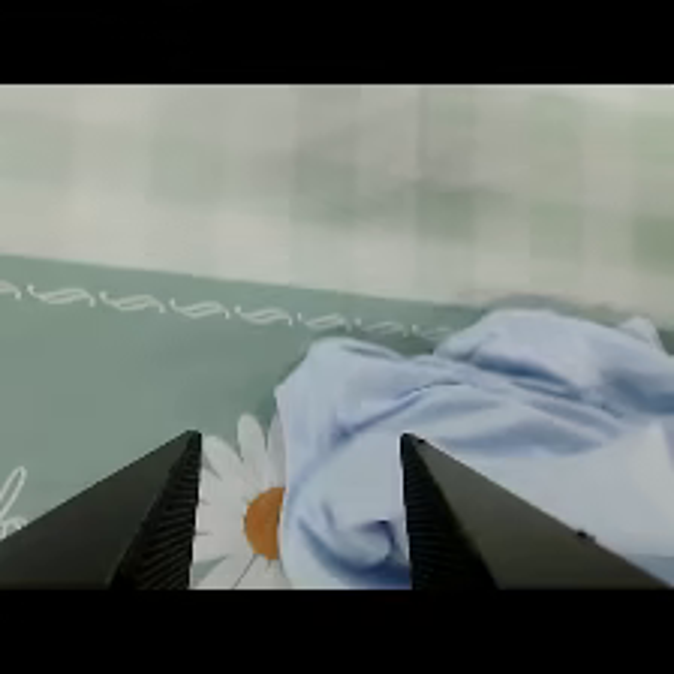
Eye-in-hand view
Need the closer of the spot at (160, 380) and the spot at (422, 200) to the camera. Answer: The spot at (160, 380)
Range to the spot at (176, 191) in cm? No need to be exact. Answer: 38 cm
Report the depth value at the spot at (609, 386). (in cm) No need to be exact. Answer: 45 cm
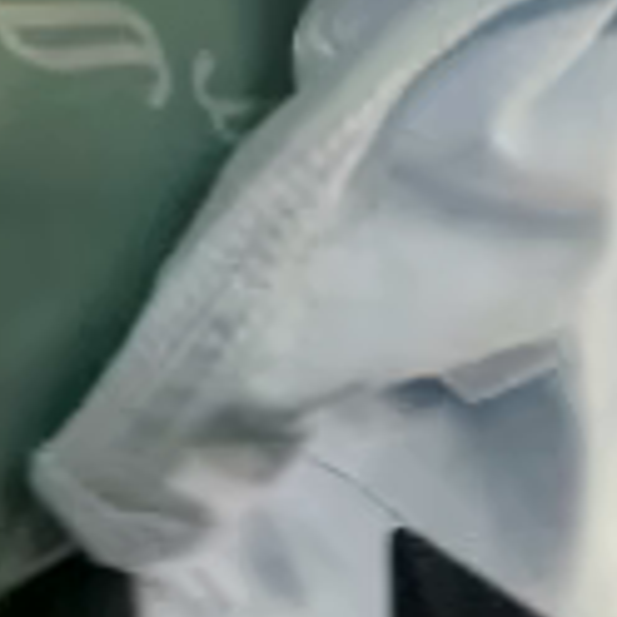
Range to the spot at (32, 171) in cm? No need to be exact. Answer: 13 cm
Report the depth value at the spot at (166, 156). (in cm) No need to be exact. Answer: 14 cm
